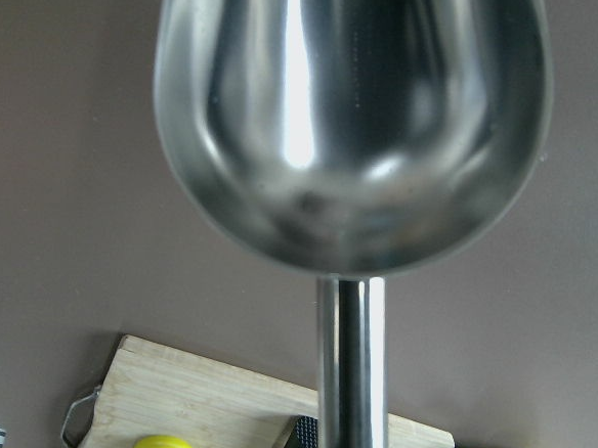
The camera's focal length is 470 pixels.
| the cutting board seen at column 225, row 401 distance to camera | 16 in |
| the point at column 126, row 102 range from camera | 12 in |
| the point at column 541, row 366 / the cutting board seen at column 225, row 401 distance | 11 in |
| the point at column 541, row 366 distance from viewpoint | 17 in |
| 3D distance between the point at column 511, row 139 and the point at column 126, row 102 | 9 in |
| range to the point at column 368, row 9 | 5 in |
